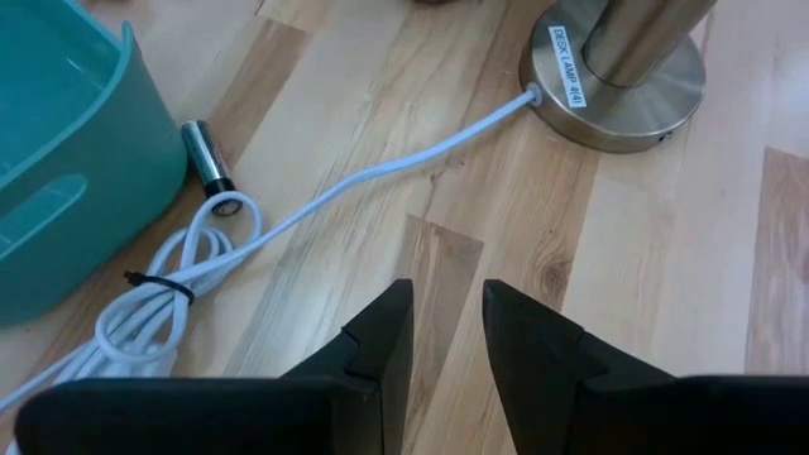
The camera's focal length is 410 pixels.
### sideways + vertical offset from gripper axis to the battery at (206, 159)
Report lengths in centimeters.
10.7 left, 2.1 up

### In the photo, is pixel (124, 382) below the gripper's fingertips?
yes

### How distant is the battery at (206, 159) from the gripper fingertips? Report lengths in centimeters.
14.6

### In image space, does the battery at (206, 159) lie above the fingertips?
yes

